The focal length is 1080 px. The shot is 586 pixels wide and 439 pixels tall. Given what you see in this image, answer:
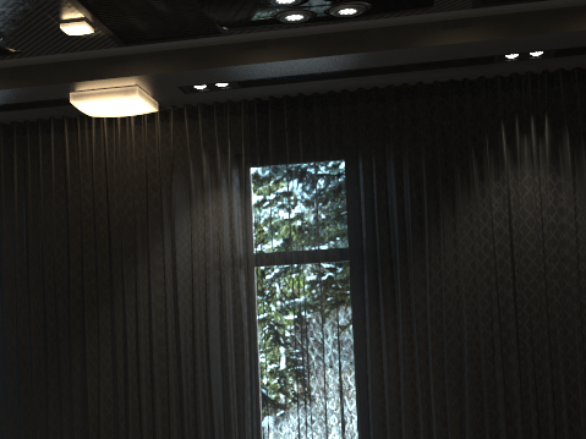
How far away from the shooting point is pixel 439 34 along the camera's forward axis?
6988 mm

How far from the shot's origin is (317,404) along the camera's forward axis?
751 cm

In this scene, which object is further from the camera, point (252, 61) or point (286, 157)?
point (286, 157)

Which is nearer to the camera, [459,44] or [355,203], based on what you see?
[459,44]

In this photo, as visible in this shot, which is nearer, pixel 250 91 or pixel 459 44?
pixel 459 44

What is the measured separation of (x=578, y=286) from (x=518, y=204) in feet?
2.23

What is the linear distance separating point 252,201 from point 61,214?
1464 mm

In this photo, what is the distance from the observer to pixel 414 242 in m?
7.56

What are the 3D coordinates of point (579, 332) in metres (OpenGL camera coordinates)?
(1.90, -0.75, -7.30)

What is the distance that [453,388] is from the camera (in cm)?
736

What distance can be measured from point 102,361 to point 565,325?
327 cm

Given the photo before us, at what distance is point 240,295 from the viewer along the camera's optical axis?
7710 millimetres

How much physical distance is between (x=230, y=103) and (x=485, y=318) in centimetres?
237

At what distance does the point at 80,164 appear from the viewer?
8.05 m

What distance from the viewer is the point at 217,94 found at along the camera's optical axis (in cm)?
790

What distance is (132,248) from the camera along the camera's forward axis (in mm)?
8026

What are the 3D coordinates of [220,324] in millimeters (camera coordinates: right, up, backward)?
(-524, -763, -7832)

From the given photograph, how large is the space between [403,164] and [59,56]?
248 centimetres

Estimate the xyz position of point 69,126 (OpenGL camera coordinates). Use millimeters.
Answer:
(-1677, 696, -8111)

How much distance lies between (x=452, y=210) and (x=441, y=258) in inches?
13.4

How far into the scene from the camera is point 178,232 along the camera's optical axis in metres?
7.84
